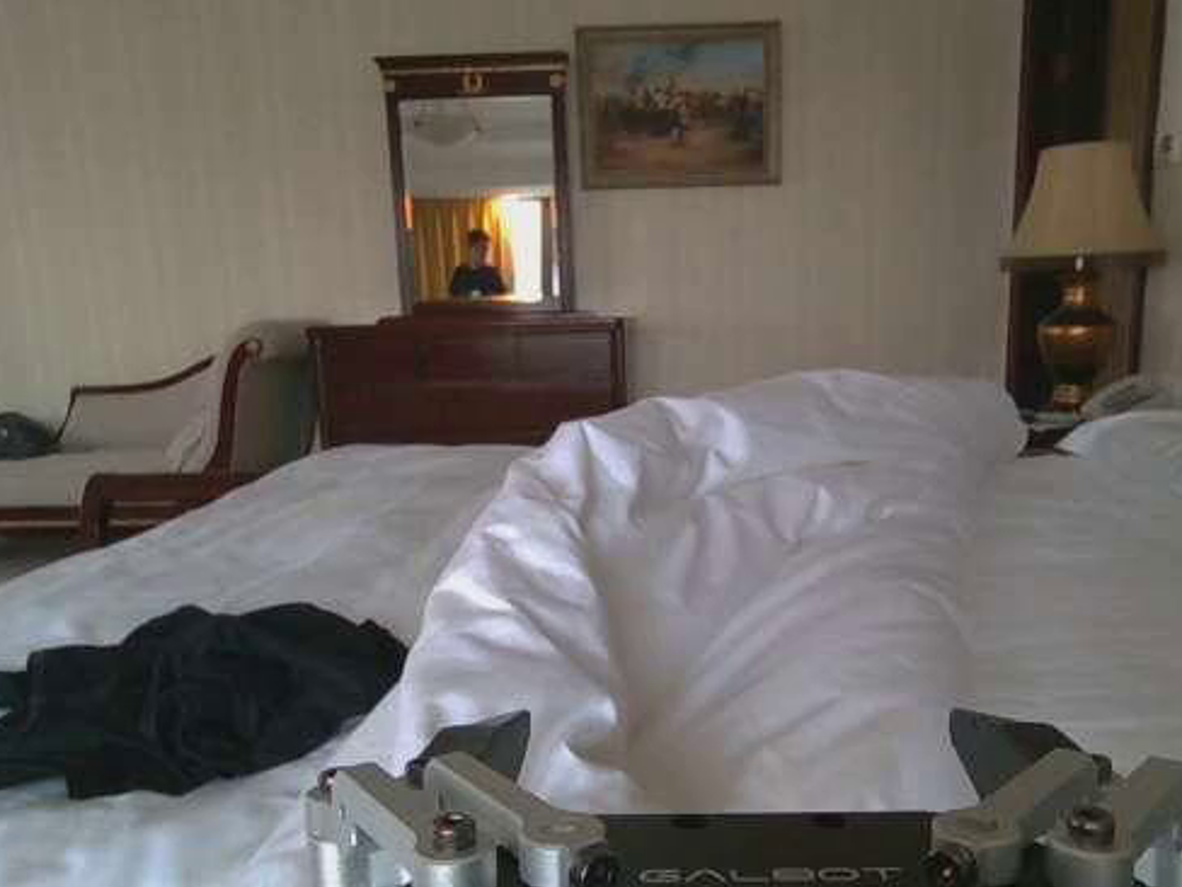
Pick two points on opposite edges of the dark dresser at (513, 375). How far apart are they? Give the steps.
Physical size ≈ 111.7 cm
Edges: (319, 377), (624, 374)
Size in pixels = √((624 - 319)² + (377 - 374)²) = 305 px
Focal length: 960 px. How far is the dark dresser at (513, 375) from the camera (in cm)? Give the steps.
Distance from the camera = focal length · physical size / size in pixels = 960 · 111.7 / 305 = 351.6 cm
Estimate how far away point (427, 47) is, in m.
3.655
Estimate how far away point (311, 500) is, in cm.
152.9
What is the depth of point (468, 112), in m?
3.669
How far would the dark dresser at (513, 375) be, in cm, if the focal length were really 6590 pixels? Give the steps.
Distance from the camera = focal length · physical size / size in pixels = 6590 · 111.7 / 305 = 2413.5 cm
